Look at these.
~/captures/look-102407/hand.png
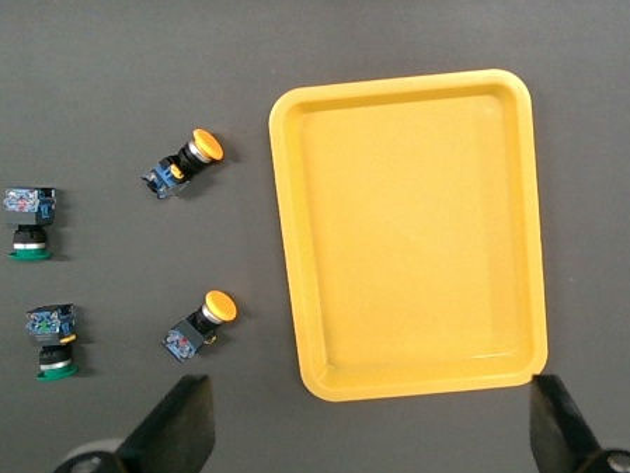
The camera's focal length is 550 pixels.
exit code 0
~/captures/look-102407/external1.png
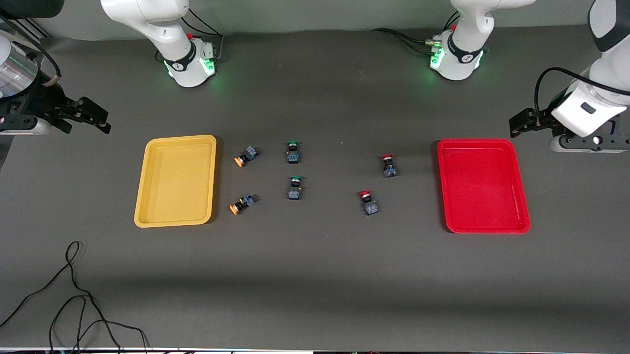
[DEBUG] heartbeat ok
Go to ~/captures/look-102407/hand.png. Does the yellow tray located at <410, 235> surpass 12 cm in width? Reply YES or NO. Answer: YES
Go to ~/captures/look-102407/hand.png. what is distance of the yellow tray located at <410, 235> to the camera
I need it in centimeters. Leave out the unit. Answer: 59.0
